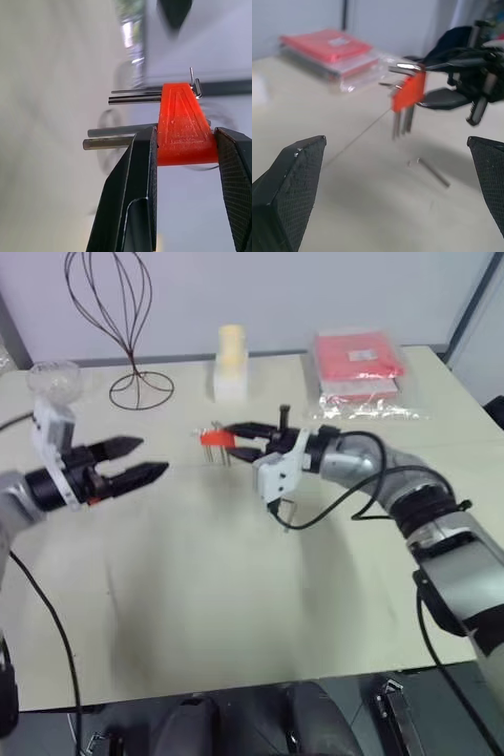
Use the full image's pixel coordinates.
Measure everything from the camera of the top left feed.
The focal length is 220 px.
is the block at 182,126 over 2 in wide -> No
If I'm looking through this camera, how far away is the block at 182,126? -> 4 in
